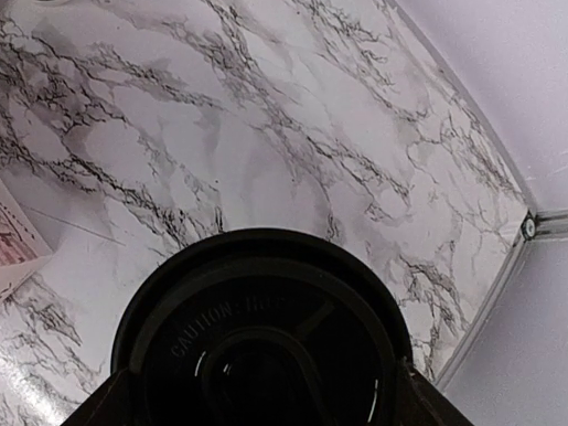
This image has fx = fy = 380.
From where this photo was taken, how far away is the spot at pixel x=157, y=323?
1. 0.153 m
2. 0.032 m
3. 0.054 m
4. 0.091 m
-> 4
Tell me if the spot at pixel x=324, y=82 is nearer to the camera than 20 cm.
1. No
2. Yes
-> 1
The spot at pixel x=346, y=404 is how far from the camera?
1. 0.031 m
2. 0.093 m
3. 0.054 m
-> 2
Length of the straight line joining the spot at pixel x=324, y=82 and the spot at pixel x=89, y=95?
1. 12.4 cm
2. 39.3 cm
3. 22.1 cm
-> 3
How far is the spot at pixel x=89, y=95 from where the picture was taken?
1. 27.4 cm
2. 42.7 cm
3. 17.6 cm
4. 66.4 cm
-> 1
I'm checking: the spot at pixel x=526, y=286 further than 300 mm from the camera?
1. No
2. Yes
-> 2
